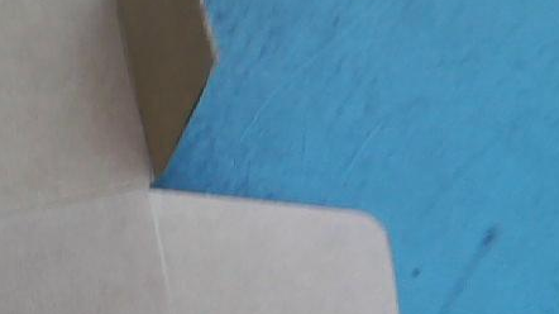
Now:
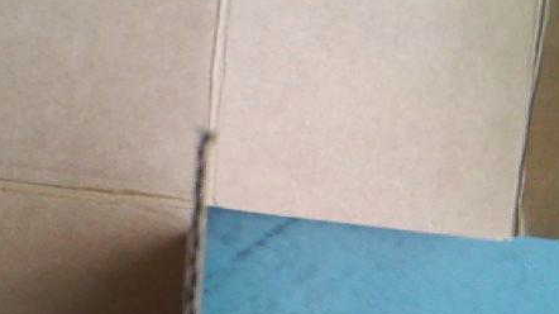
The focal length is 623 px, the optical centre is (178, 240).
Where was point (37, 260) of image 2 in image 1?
out of view
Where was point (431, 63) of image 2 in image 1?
out of view
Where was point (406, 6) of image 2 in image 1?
out of view
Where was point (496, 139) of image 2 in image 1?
out of view
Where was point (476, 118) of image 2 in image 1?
out of view
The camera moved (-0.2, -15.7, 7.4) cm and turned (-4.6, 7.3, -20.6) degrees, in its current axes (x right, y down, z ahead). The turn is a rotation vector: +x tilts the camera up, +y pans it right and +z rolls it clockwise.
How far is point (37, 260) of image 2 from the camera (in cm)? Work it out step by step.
Match in image 1: out of view, so can't triangulate
Depth by eye: about 18.3 cm
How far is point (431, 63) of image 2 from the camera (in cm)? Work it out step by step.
Match in image 1: out of view, so can't triangulate
Depth by eye: about 19.5 cm
